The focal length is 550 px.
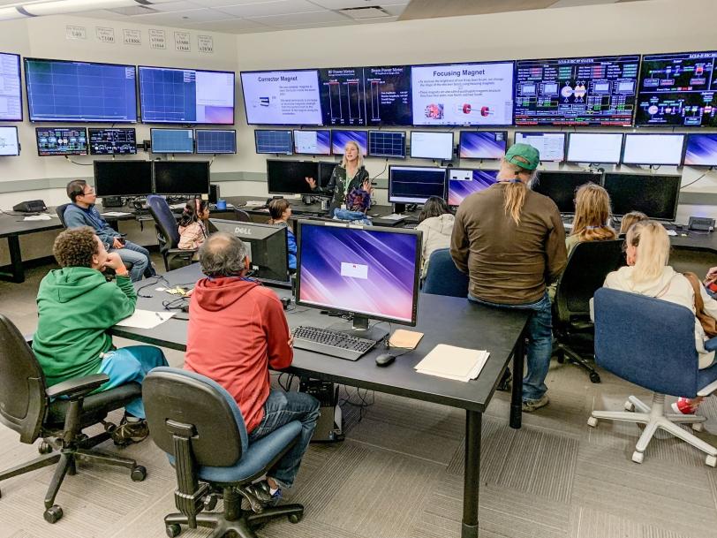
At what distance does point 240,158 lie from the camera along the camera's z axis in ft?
21.5

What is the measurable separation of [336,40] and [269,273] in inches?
154

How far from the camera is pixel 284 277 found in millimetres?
2574

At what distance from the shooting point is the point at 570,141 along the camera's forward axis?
469cm

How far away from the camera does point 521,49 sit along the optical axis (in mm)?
4859

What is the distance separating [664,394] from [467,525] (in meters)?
1.17

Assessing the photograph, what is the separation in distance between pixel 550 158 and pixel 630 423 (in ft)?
8.94

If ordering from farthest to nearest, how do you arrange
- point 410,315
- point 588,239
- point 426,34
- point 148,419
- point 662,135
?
point 426,34 > point 662,135 > point 588,239 > point 410,315 > point 148,419

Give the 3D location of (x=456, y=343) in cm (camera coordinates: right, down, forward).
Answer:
(37, 28, 208)

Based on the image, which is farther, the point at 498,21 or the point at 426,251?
the point at 498,21

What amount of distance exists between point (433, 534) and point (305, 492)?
552 millimetres

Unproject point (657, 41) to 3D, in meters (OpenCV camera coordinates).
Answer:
(2.40, -1.82, 4.38)

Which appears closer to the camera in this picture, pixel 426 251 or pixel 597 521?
pixel 597 521

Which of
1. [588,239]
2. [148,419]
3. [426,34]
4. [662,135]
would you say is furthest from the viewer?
[426,34]

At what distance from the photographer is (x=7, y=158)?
16.6 ft

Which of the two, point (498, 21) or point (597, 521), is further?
point (498, 21)

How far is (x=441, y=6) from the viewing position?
470 centimetres

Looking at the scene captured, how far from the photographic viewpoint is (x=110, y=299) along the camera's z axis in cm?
221

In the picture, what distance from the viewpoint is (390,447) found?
2.55 meters

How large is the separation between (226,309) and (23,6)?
3428mm

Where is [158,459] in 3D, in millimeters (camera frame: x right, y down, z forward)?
(-899, 857, 2449)

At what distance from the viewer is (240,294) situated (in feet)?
5.91

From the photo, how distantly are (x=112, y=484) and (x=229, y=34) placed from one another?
5.29 m
